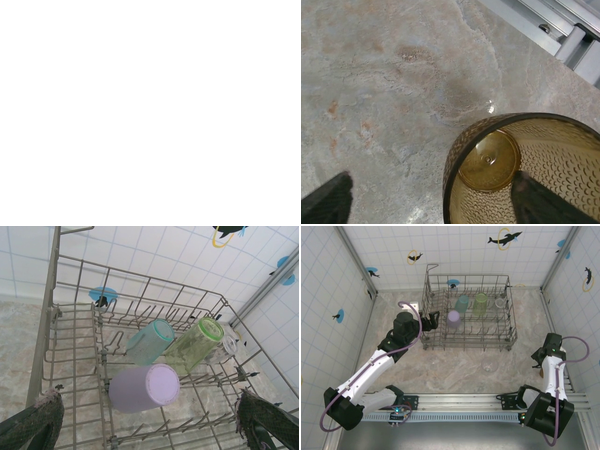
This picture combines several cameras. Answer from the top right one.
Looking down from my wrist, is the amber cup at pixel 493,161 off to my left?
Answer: no
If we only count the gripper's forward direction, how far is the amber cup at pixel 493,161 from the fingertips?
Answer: Around 2.3 in to go.
